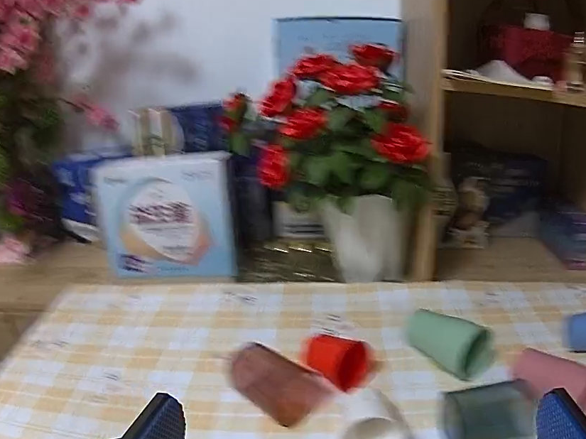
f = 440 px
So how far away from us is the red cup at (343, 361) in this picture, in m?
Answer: 0.526 m
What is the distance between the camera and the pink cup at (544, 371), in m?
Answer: 0.467 m
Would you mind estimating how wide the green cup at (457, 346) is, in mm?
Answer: 65 mm
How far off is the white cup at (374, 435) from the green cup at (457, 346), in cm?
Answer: 16.1 cm
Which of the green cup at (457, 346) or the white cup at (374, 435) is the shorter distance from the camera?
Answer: The white cup
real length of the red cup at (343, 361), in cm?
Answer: 8.4 cm
